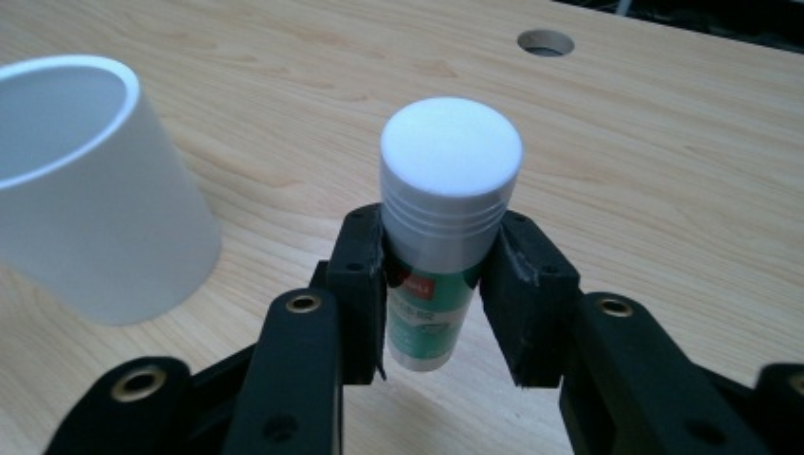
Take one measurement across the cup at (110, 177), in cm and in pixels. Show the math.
Real span: about 12.1 cm
Edge pixels: (110, 59), (110, 323)
Apparent span = 323 - 59 = 264 px
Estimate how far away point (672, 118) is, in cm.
29.4
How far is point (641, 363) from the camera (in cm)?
5.8
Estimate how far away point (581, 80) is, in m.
0.33
